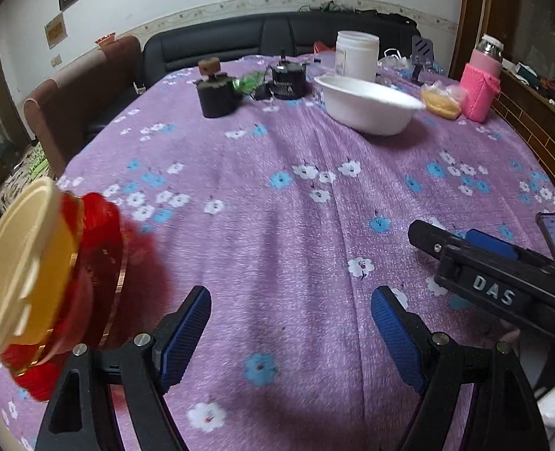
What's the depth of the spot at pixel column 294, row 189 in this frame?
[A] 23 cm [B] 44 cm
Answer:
[A]
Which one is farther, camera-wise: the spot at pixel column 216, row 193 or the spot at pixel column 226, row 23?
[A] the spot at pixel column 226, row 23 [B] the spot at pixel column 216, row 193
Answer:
[A]
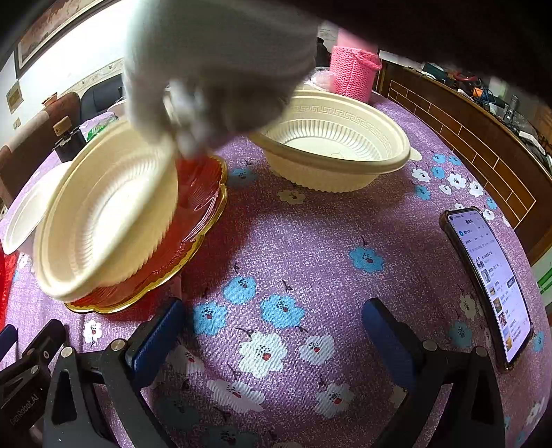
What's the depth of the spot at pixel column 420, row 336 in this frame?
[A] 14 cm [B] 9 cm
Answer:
[B]
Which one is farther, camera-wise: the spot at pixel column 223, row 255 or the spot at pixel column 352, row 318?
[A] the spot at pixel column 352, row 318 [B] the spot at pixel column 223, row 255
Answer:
[B]
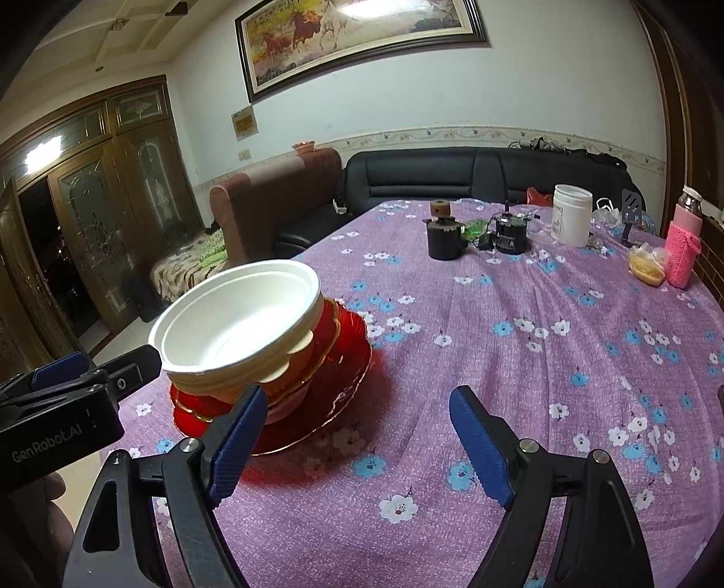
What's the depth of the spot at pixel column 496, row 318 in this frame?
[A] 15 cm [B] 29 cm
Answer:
[B]
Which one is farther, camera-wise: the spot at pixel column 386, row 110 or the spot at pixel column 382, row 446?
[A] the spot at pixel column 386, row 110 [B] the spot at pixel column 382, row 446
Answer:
[A]
